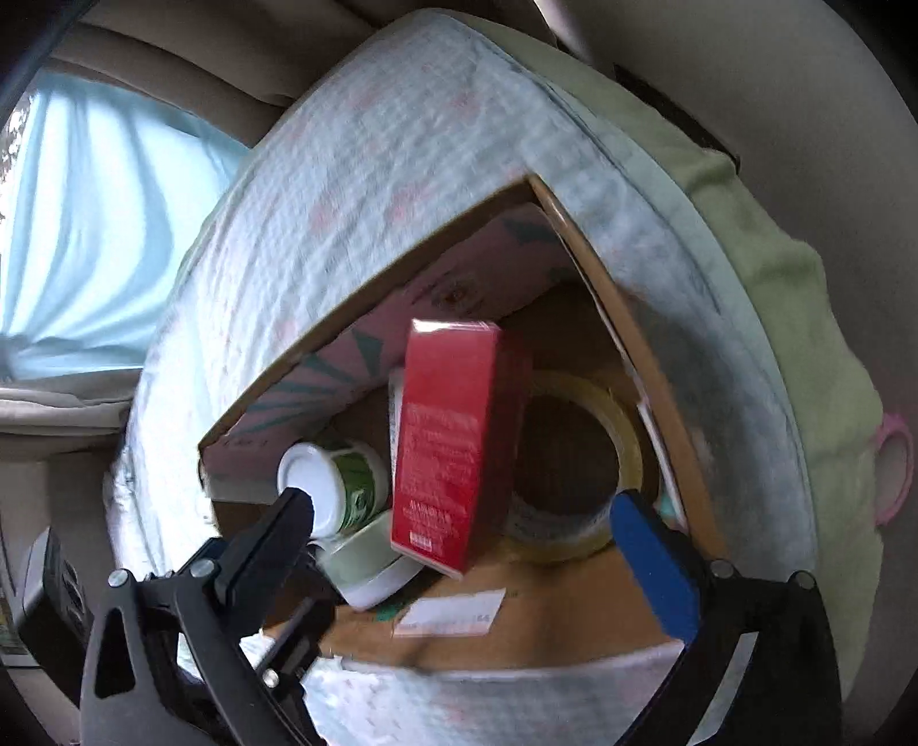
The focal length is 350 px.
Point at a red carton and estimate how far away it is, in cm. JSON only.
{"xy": [453, 436], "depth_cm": 13.3}
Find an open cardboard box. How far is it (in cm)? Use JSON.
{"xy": [579, 251], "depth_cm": 9.4}
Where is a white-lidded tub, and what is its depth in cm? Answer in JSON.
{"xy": [327, 487], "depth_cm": 21.3}
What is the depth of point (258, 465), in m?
0.274
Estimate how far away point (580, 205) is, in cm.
18.2
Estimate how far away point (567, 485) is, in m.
0.188
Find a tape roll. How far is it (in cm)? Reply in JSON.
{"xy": [579, 459], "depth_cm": 18.5}
